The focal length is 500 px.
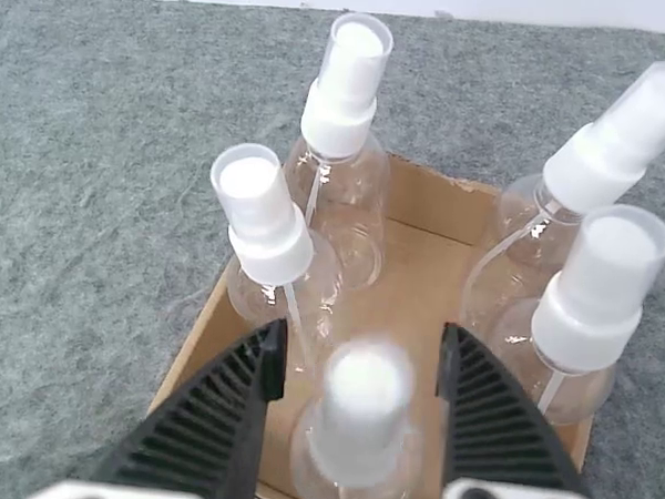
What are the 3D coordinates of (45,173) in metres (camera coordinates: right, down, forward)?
(-0.178, -0.047, 0.316)

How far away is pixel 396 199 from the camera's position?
262 millimetres

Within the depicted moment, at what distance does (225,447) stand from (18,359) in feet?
0.732

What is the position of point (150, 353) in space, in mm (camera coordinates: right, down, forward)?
(-92, 52, 253)

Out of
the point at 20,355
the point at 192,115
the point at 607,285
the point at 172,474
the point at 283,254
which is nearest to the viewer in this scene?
the point at 172,474

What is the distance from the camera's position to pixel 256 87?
341 mm

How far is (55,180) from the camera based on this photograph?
313 millimetres

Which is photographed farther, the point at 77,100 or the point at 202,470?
the point at 77,100

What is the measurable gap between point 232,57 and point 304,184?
0.666 ft

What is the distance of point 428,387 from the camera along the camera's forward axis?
0.234m

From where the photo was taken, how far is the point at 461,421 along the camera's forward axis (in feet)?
0.325

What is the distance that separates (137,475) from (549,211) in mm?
144

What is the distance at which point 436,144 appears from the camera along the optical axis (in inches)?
12.08

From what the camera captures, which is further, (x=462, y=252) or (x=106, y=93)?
(x=106, y=93)

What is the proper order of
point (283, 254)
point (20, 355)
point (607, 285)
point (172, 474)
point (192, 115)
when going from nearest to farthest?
point (172, 474) → point (607, 285) → point (283, 254) → point (20, 355) → point (192, 115)

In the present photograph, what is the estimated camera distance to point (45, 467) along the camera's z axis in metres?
0.230

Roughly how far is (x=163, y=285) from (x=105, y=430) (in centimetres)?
7.6

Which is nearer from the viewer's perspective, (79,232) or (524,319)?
(524,319)

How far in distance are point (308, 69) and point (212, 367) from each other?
28.6 centimetres

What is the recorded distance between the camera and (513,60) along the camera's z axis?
0.337 metres

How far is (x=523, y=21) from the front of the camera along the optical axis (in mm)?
353

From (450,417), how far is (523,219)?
0.097 meters

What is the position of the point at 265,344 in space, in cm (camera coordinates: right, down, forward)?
(-1.5, 2.1, 10.9)
